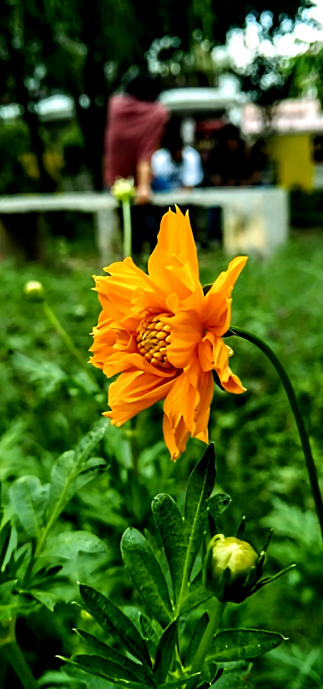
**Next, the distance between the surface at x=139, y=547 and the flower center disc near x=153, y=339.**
~5 centimeters

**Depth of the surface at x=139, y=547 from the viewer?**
~23 centimeters

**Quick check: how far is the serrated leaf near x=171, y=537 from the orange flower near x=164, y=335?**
~5 centimeters

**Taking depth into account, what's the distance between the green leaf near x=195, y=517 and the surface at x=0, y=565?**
~7 centimeters

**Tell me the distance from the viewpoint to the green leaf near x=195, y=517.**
~23 centimeters

